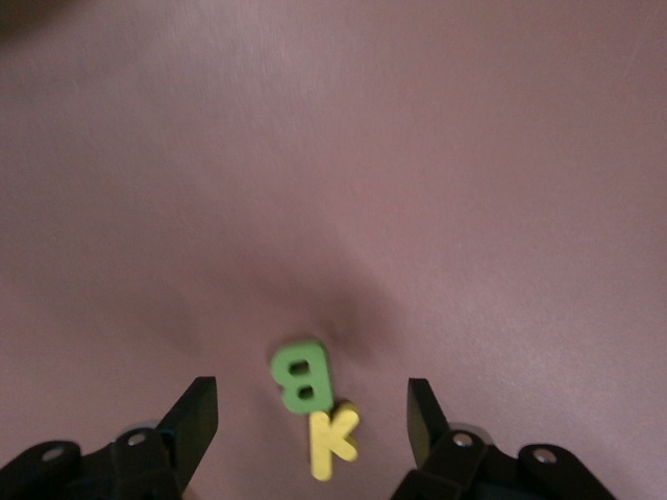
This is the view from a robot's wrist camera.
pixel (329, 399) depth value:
18.2 cm
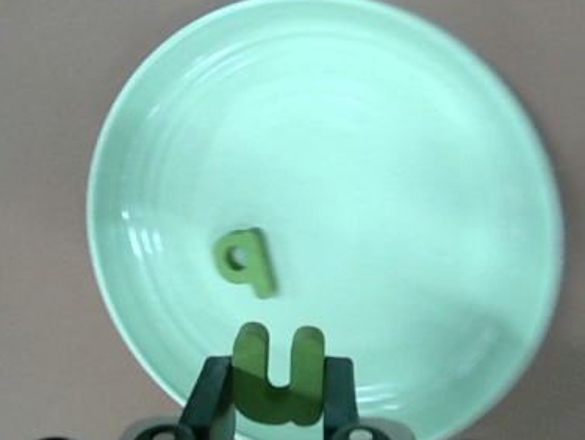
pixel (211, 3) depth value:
26.5 cm
